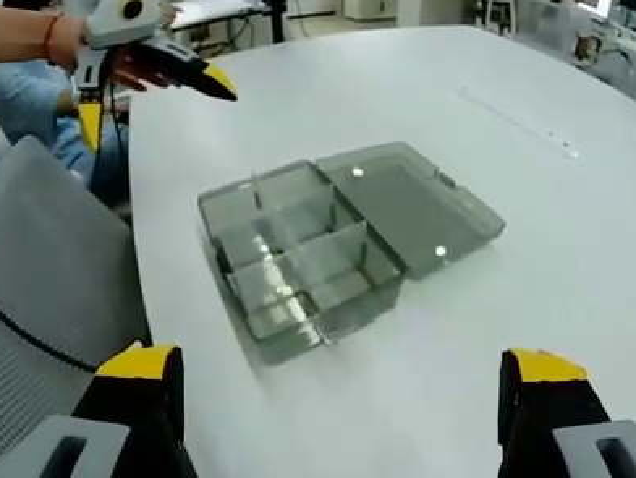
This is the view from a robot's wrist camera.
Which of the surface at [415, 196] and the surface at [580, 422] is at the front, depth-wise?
surface at [580, 422]
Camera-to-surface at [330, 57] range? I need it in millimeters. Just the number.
690
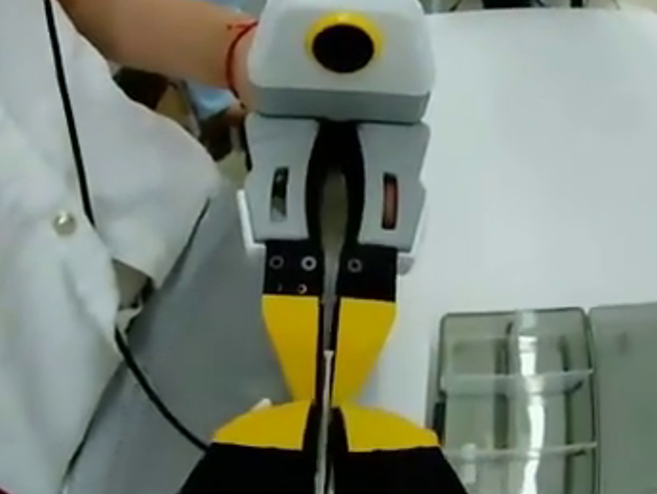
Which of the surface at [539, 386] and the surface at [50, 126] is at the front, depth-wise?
surface at [50, 126]
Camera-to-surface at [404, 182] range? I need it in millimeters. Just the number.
161
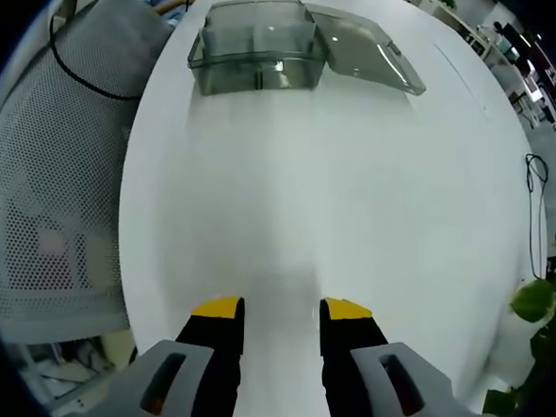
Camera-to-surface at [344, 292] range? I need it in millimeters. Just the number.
131
